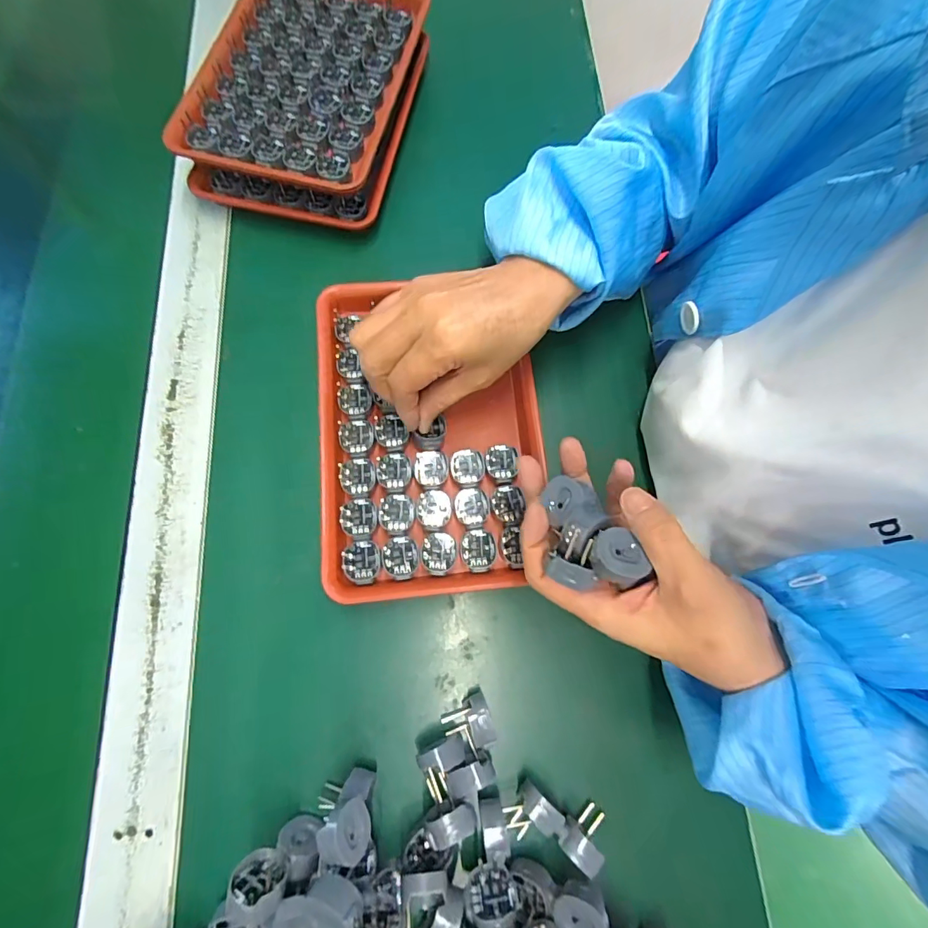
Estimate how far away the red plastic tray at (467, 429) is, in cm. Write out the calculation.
Edges: (401, 281), (401, 600)
Real span ≈ 23.5 cm
Span in the image = 600 − 281 = 319 px
Focal length ≈ 460 px
Distance = focal length × real span ÷ span in the image = 460 × 23.5 ÷ 319 = 33.9 cm
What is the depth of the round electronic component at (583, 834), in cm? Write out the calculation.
Edges: (589, 801), (589, 879)
Real span ≈ 4.6 cm
Span in the image = 879 − 801 = 78 px
Distance = focal length × real span ÷ span in the image = 460 × 4.6 ÷ 78 = 27.1 cm
